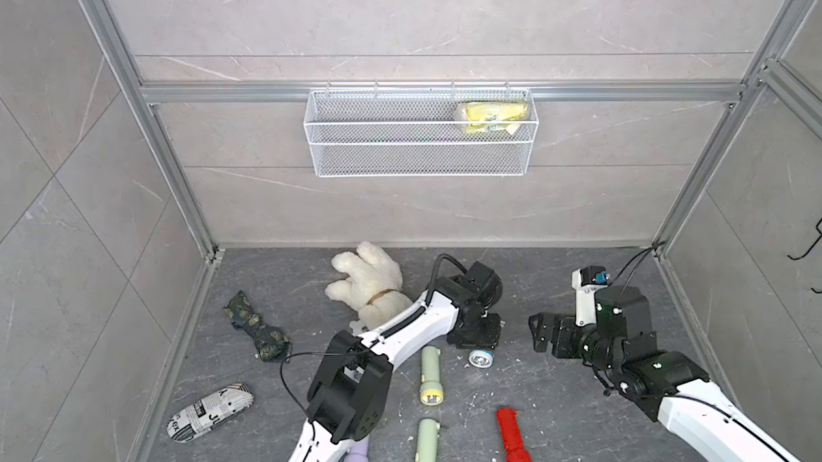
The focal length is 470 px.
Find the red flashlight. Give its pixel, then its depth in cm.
(519, 458), 85.0 cm
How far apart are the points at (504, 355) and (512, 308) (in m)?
0.130
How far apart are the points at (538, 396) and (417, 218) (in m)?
0.520
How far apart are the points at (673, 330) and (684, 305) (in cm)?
14.5
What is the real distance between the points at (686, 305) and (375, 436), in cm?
82.6
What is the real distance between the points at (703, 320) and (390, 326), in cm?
85.5
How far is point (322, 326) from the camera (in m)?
1.078
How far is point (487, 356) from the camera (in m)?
0.967
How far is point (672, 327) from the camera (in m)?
1.080
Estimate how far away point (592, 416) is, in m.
0.940
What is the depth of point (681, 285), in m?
1.218
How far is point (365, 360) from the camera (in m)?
0.650
